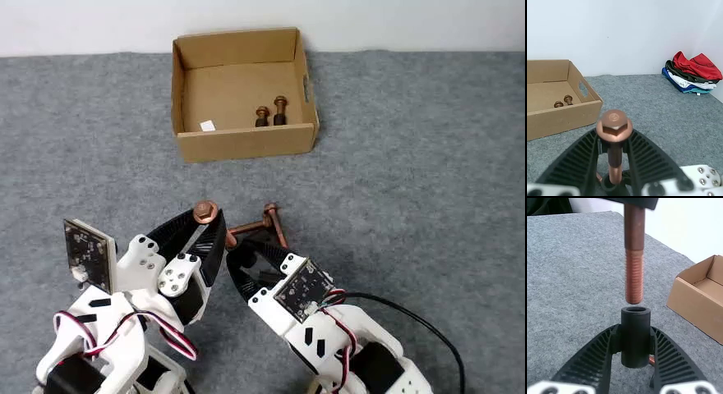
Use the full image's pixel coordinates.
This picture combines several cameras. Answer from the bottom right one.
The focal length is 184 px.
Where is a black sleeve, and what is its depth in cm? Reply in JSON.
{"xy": [635, 318], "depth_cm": 11.6}
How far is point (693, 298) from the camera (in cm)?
31.3
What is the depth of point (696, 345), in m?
0.302
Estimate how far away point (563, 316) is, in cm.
28.9
